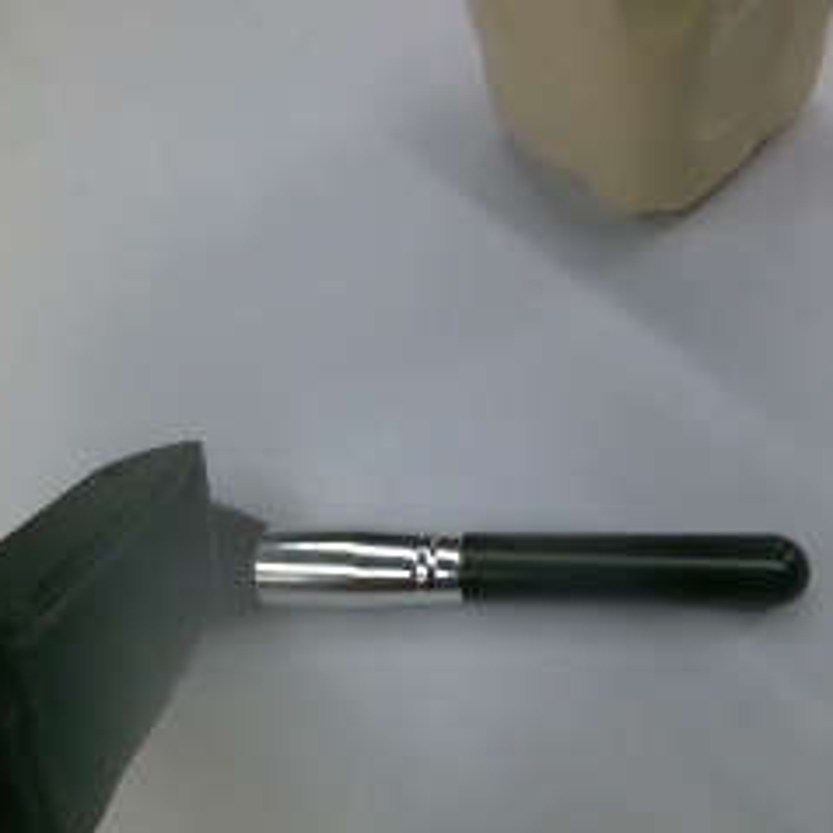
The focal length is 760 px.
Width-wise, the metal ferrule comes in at 1.7 centimeters.
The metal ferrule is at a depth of 18.3 centimeters.
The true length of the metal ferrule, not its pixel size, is 5.0 centimeters.
